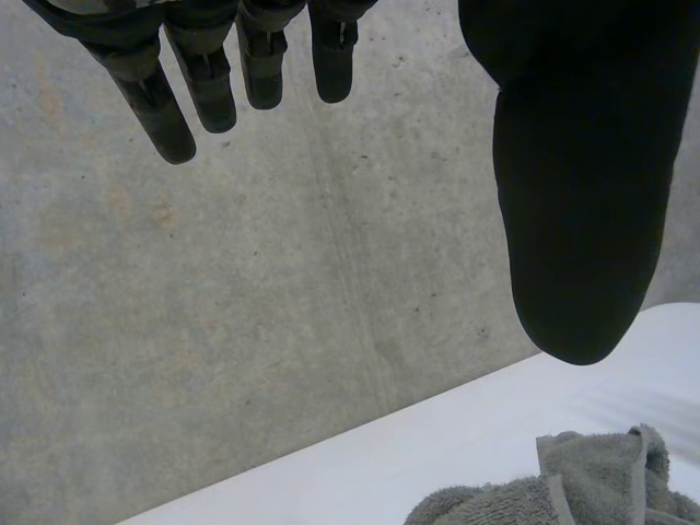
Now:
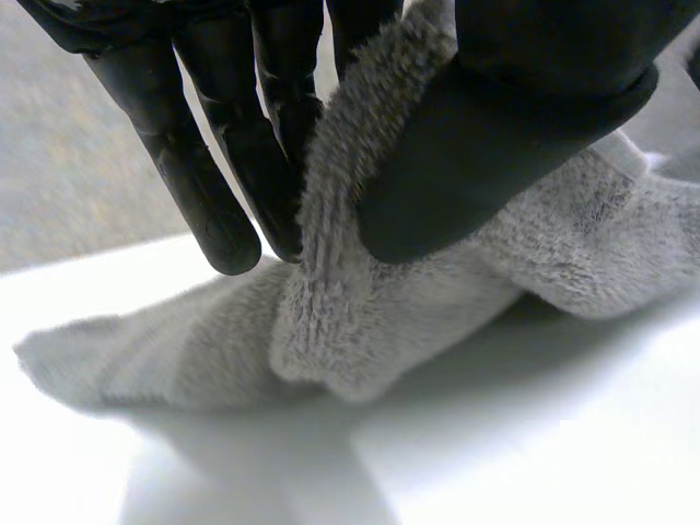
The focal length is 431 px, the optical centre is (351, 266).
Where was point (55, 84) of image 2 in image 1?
[167, 337]
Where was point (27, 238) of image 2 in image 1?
[138, 483]
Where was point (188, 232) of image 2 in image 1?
[285, 454]
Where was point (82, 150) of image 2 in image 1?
[188, 390]
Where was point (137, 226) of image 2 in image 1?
[237, 456]
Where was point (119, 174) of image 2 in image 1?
[221, 407]
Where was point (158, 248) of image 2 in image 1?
[259, 480]
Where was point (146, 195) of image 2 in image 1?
[245, 423]
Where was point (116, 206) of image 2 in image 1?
[218, 438]
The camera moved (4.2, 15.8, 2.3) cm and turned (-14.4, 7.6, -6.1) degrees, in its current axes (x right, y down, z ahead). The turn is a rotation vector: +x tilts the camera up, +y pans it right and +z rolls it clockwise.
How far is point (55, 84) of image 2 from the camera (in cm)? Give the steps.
Match in image 1: (167, 337)
Lens distortion: small
With the camera's turn undone = (167, 337) rotated by (14.4, -7.6, 6.1) degrees = (95, 205)
Disparity in y = 205 - 84 = 121 px
Pixels from centre = 205 - 266 = -61 px
Depth = (focal length * move down - pixels from centre * move ahead) / disparity = (431 * 15.8 - (-61) * 2.3) / 121 = (6809.8 - (-140.3)) / 121 = 6950.1 / 121 = 57.4 cm
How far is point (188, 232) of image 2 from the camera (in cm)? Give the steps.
Match in image 1: (285, 454)
Lens distortion: small
With the camera's turn undone = (285, 454) rotated by (14.4, -7.6, 6.1) degrees = (218, 329)
Disparity in y = 329 - 232 = 97 px
Pixels from centre = 329 - 266 = 63 px
Depth = (focal length * move down - pixels from centre * move ahead) / disparity = (431 * 15.8 - 63 * 2.3) / 97 = (6809.8 - 144.9) / 97 = 6664.9 / 97 = 68.7 cm
